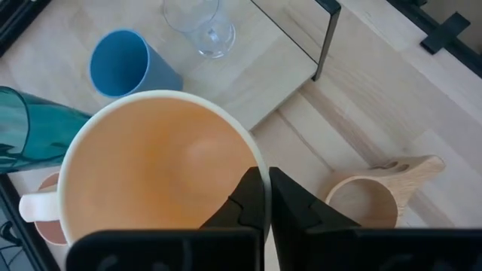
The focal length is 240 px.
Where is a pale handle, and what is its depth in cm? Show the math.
Pixel: (34, 207)
Edges: (37, 192), (40, 221)
Apparent span = √((40 − 37)² + (221 − 192)²) = 29 px
Physical span ≈ 1.3 cm
Distance from the camera = focal length × physical span ÷ apparent span = 240 × 1.3 ÷ 29 = 10.8 cm
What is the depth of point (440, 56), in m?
0.336
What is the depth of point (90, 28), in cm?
48.3
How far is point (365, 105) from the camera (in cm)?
35.2
